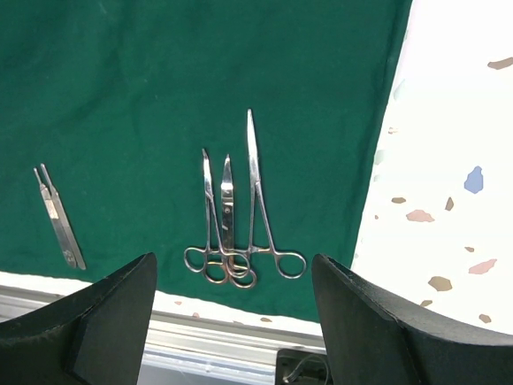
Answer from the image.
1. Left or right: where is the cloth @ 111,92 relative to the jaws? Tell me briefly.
I'd say left.
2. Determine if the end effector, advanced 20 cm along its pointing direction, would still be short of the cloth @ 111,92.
no
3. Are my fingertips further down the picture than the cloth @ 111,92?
Yes.
